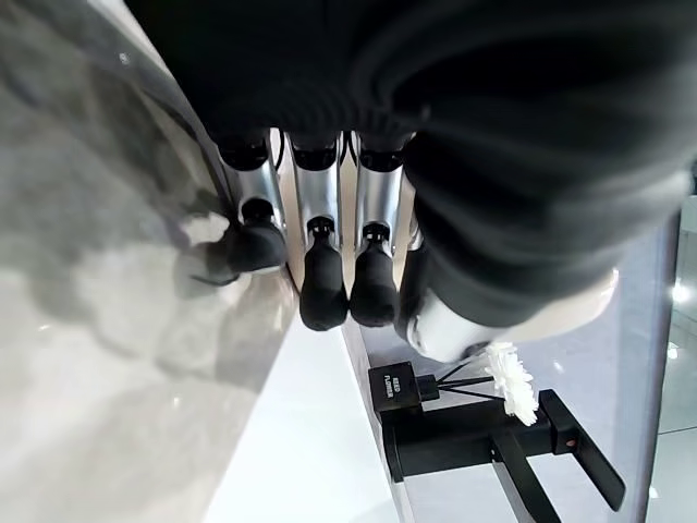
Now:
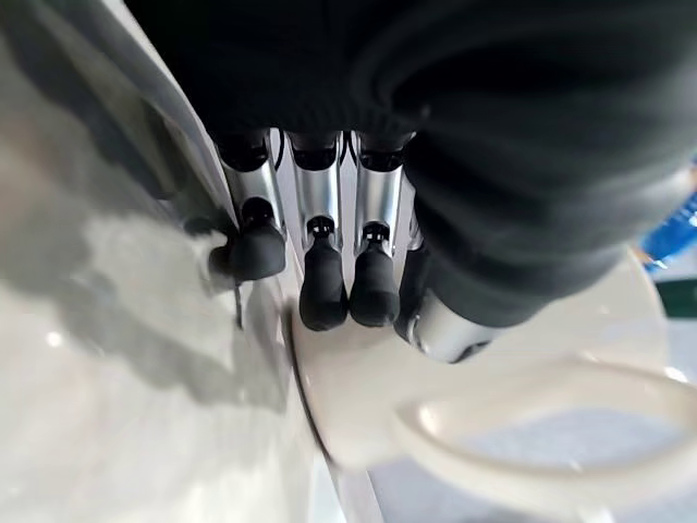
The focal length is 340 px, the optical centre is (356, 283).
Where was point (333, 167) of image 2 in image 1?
on the gripper
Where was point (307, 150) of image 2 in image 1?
on the gripper
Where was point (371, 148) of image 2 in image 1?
on the gripper
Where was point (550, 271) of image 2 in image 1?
on the gripper
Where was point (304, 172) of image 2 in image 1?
on the gripper
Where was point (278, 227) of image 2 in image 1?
on the gripper
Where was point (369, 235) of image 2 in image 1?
on the gripper
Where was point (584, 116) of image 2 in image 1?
on the gripper
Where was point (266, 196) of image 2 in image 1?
on the gripper
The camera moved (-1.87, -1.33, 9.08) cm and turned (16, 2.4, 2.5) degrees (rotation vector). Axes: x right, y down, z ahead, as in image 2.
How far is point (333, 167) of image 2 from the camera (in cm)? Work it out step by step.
Match in image 1: it moves with the camera, so can't triangulate
Depth by eye ~ 12.6 cm
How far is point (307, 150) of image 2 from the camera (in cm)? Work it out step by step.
Match in image 1: it moves with the camera, so can't triangulate
Depth by eye ~ 11.6 cm
